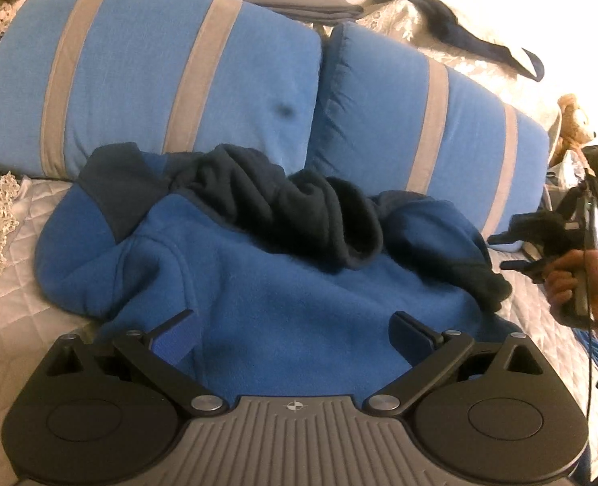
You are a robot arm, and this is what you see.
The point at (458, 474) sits 3.5 cm from the camera.
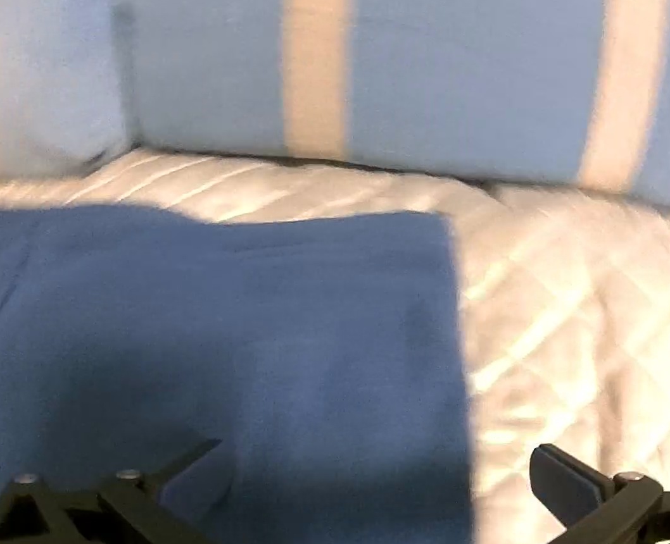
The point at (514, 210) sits 32.8 cm from the camera.
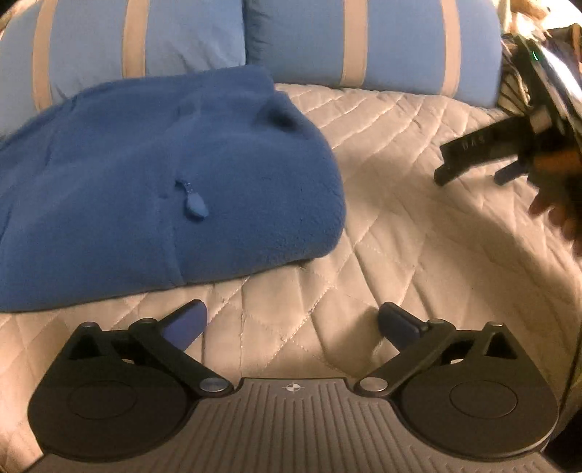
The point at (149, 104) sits 23.2 cm from the camera.
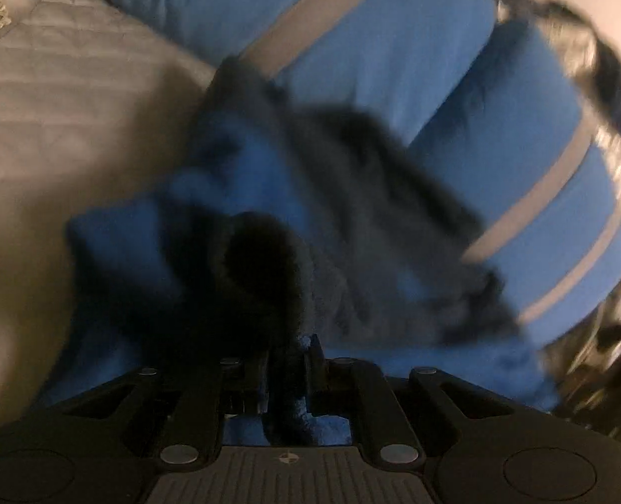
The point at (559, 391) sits 63.6 cm from the camera.
